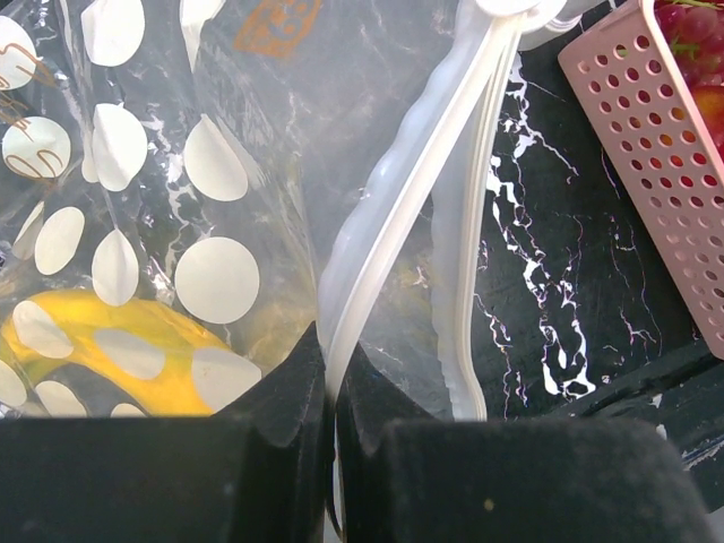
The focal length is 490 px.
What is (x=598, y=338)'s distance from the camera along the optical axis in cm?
36.7

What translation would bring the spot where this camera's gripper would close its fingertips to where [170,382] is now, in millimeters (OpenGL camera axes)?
(-75, -30, -62)

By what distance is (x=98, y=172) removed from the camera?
237 mm

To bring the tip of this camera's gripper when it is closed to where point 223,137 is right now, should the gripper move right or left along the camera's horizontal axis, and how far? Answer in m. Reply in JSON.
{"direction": "left", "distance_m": 0.063}

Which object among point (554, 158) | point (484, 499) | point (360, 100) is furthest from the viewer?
point (554, 158)

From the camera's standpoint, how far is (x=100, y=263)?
228 millimetres

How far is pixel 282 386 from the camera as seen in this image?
93 millimetres

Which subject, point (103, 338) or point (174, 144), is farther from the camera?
point (174, 144)

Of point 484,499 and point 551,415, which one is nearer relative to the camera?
point 484,499

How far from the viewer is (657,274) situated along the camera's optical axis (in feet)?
1.23

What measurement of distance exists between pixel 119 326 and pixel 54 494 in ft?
0.69

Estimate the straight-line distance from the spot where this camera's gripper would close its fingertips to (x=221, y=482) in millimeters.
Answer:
117

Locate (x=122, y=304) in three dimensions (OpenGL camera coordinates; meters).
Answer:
(-0.112, -0.016, -0.222)

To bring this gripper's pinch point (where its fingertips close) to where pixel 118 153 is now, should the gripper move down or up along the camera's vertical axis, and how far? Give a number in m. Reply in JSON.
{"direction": "up", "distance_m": 0.077}

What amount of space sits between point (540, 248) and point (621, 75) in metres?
0.12

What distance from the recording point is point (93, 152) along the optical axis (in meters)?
0.24

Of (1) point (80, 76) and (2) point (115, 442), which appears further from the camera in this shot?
(1) point (80, 76)

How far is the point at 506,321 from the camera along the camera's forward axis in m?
0.34

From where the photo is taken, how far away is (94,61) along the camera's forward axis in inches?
8.81

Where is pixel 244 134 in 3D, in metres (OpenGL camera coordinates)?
(-0.063, 0.074, -0.261)

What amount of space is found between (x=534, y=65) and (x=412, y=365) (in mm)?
215

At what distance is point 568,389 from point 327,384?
0.31 meters

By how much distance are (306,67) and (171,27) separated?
7.5 cm

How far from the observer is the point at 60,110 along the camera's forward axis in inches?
9.27

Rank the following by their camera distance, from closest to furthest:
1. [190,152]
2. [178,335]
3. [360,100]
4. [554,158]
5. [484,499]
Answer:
[484,499] < [178,335] < [190,152] < [360,100] < [554,158]

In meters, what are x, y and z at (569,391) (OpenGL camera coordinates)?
(0.152, -0.089, -0.365)

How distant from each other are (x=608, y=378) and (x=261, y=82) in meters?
0.32
